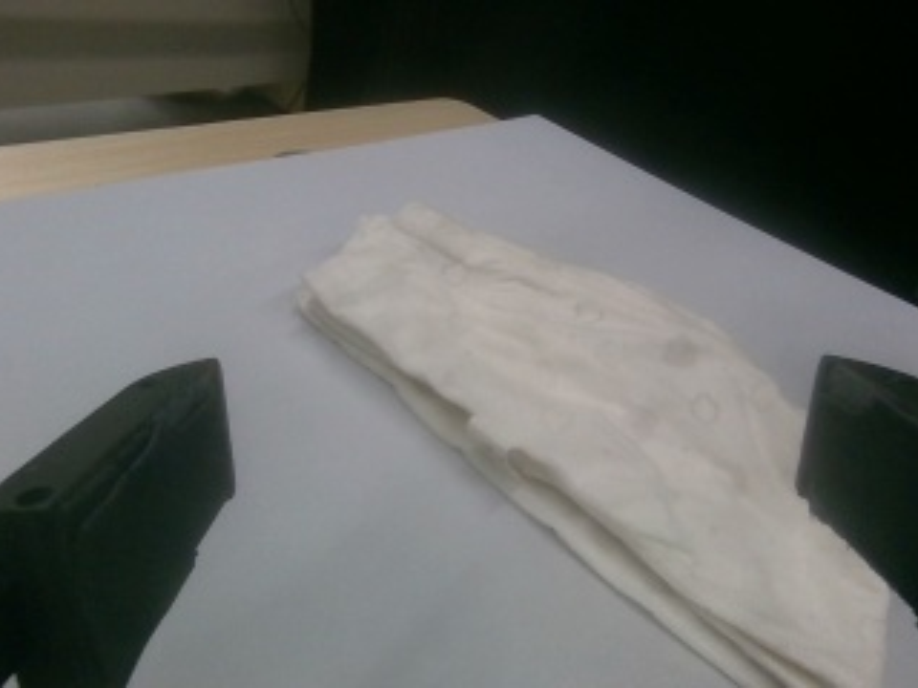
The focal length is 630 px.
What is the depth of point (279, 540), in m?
0.199
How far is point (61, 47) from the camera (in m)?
1.245
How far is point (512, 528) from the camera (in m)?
0.222
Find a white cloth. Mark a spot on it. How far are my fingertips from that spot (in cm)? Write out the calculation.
Where the fingertips would meet: pixel (503, 385), depth: about 11.4 cm
White cloth: pixel (601, 399), depth: about 25.7 cm
Forward = object depth - fingertip depth = 25.7 - 11.4 = 14.3 cm
Right of the fingertips: about 5.2 cm
Down from the fingertips: about 1.5 cm
Total distance = sqrt(forward^2 + right^2 + down^2) = sqrt(14.3^2 + 5.2^2 + 1.5^2) = 15.3 cm
